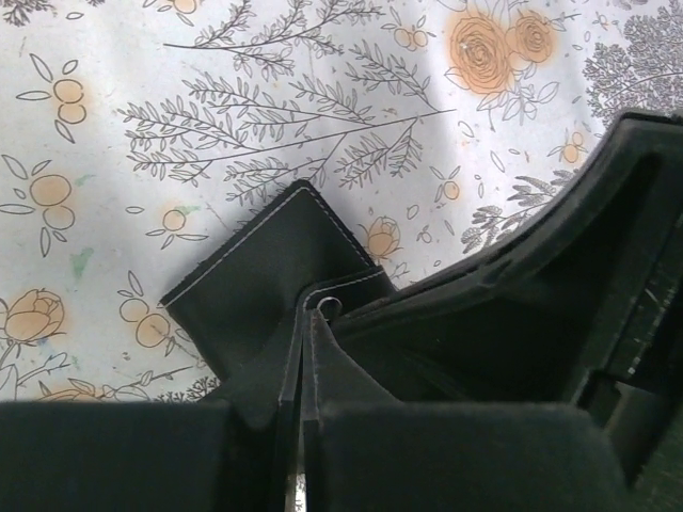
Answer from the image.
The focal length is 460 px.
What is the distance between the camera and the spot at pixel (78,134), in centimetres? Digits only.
16
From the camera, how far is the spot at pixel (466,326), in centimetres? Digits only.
13
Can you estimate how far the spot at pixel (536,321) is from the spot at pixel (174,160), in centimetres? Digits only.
14
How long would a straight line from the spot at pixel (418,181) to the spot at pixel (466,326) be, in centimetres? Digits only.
11
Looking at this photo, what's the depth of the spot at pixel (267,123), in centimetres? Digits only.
19
